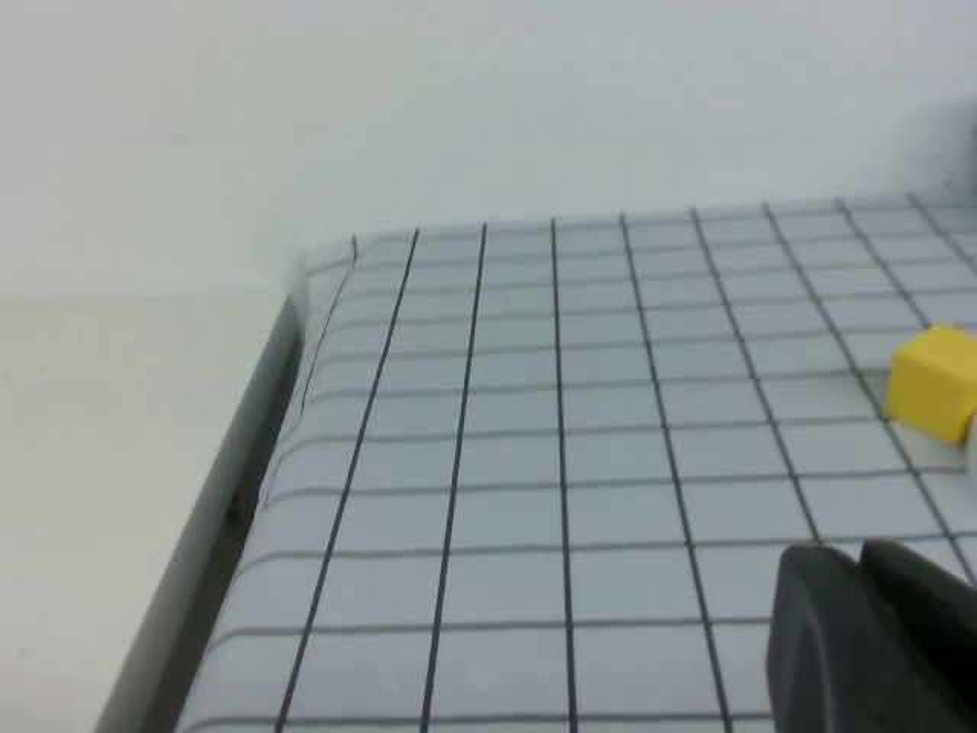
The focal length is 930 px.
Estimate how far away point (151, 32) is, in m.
0.577
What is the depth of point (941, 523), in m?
0.359
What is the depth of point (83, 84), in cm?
59.3
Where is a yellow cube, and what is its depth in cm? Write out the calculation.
Position in the image: (935, 367)
Endpoints: (926, 433), (943, 326)
Size in the image = sqrt((943 - 926)^2 + (433 - 326)^2) = 108 px
Actual size ≈ 4.9 cm
Distance from the camera = focal length * actual size / size in the image = 930 * 4.9 / 108 = 42.2 cm
